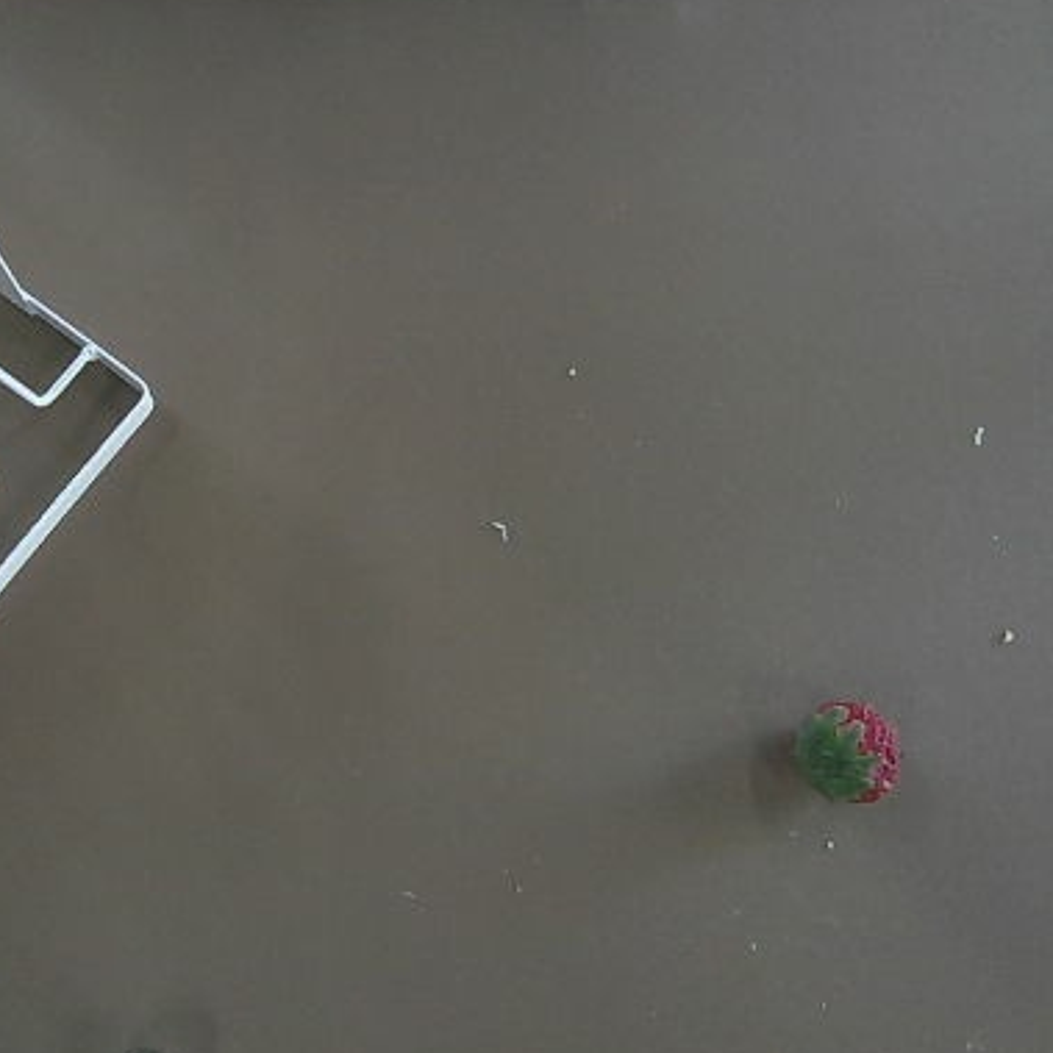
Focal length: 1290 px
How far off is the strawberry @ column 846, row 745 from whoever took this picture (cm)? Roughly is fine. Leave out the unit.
40
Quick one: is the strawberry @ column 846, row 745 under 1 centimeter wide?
Nope
